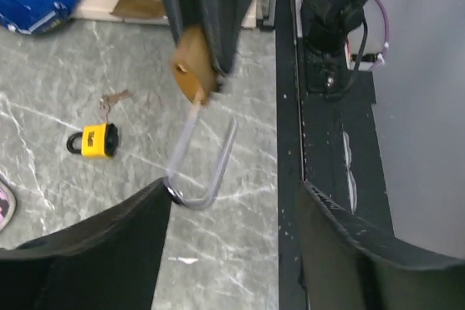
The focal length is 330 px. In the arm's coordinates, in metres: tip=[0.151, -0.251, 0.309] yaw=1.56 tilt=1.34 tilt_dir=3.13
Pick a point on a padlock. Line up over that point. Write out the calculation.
Padlock: at (100, 137)
Going straight down, the gripper lands at: (236, 266)
Error right in the image ~ -0.192 m
Error up in the image ~ 0.158 m
Image right, in the arm's axes = (cos(yaw), sin(yaw)) = (cos(1.56), sin(1.56)) = (0.011, 1.000)
Image up, in the arm's axes = (-sin(yaw), cos(yaw)) = (-1.000, 0.011)
Move = error right * image right + error up * image up = -0.192 * (0.011, 1.000) + 0.158 * (-1.000, 0.011) = (-0.160, -0.190) m
Target = tip + move = (0.151, -0.251) + (-0.160, -0.190) = (-0.009, -0.441) m
Length of the move = sqrt((-0.160)**2 + (-0.190)**2) = 0.248 m
Lined up before moving (within 0.02 m)? 0.248 >= 0.02, so no
